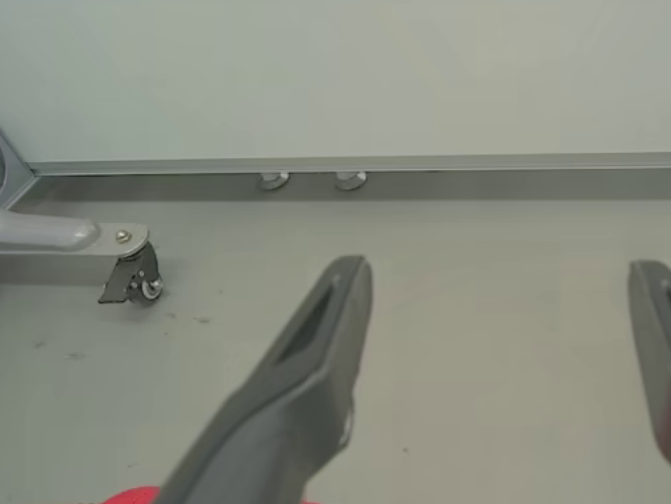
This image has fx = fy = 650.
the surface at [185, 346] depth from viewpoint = 69.2 centimetres.
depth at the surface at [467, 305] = 62.2 centimetres.
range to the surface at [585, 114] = 58.2 centimetres.
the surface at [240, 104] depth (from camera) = 70.3 centimetres.
